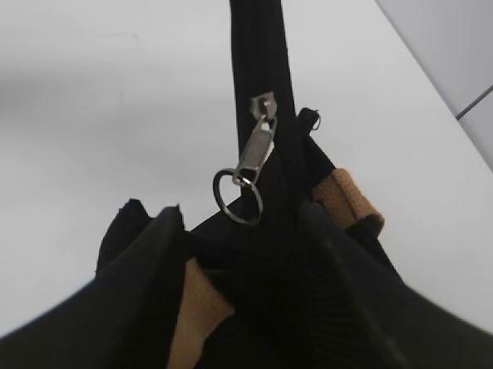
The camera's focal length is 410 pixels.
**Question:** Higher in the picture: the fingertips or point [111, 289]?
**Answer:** the fingertips

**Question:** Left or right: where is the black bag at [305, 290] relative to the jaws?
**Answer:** right

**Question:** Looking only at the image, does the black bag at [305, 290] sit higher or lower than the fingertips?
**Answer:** lower

